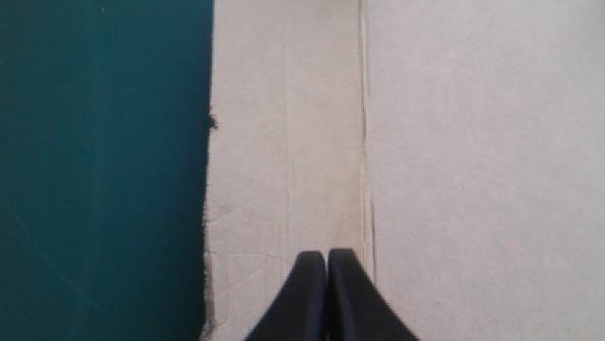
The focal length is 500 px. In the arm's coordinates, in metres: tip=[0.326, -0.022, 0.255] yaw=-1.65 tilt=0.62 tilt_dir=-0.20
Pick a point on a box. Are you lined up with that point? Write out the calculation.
Box: at (488, 191)
Going straight down, the gripper lands at: (300, 287)
Error right in the picture ≈ 0.115 m
Error up in the picture ≈ 0.054 m
Picture right, in the arm's axes = (cos(yaw), sin(yaw)) = (cos(-1.65), sin(-1.65)) = (-0.079, -0.997)
Picture up, in the arm's axes = (-sin(yaw), cos(yaw)) = (0.997, -0.079)
Move = error right × picture right + error up × picture up = 0.115 × (-0.079, -0.997) + 0.054 × (0.997, -0.079) = (0.045, -0.119) m
New position = tip + move = (0.326, -0.022) + (0.045, -0.119) = (0.371, -0.141) m
Length of the move = √(0.045² + (-0.119)²) = 0.127 m
Lined up (within 0.02 m)? 0.127 ≥ 0.02, so no
